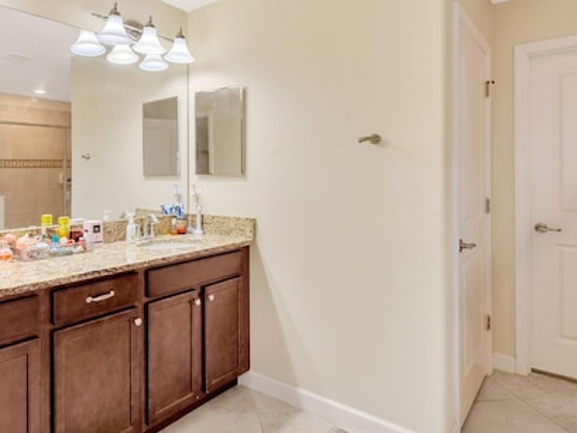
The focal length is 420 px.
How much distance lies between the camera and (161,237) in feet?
8.40

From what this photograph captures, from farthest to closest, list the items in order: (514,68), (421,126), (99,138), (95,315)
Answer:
(514,68) > (99,138) > (421,126) > (95,315)

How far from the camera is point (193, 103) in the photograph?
271 cm

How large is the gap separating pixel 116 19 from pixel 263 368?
2151mm

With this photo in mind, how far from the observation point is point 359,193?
2155mm

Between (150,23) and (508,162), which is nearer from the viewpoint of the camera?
(150,23)

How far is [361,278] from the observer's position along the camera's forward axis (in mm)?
2174

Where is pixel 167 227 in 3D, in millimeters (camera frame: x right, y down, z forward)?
(-799, 73, 2677)

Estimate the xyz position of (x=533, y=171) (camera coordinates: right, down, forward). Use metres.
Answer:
(1.50, -0.29, 2.88)

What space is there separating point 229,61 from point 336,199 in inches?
43.9

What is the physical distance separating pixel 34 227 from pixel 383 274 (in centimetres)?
174

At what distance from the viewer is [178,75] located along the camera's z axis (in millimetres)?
2706

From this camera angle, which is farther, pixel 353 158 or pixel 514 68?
pixel 514 68

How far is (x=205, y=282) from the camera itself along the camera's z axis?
7.30 ft

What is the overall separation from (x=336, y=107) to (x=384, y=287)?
3.01 ft

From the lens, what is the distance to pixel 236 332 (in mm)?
2472

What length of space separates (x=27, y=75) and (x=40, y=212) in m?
0.70

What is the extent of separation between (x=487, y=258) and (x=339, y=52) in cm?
162

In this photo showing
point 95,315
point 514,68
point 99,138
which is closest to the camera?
point 95,315

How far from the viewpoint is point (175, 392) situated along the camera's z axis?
207 cm

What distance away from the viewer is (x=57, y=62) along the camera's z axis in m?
2.07

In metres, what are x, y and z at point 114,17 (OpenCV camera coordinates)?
(-0.94, -1.08, 2.13)

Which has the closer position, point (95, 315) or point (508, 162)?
point (95, 315)
